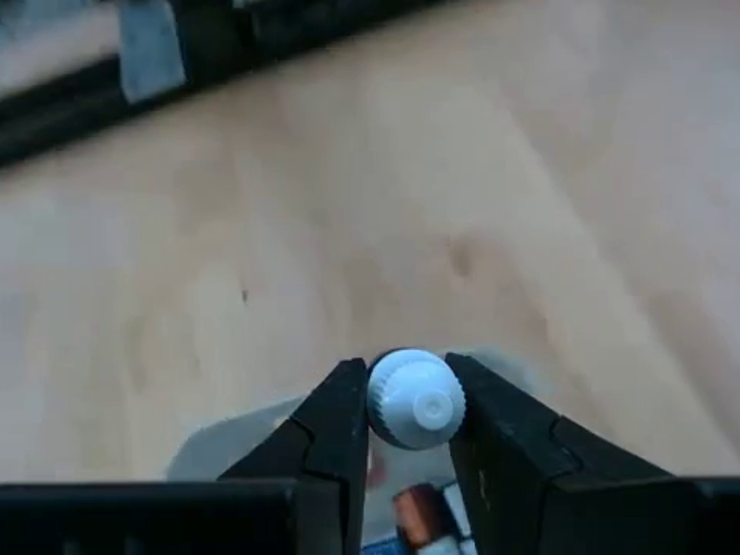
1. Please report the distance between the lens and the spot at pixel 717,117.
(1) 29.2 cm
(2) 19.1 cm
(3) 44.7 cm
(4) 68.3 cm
1
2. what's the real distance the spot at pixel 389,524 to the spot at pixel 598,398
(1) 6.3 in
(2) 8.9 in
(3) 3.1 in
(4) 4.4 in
4
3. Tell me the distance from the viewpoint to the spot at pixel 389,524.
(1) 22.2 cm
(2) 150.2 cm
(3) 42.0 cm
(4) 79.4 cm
1
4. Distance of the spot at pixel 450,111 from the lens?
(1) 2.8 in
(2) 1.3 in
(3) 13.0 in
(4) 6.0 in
3
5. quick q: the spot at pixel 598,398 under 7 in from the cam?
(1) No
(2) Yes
1
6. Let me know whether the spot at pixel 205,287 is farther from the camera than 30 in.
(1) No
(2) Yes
1
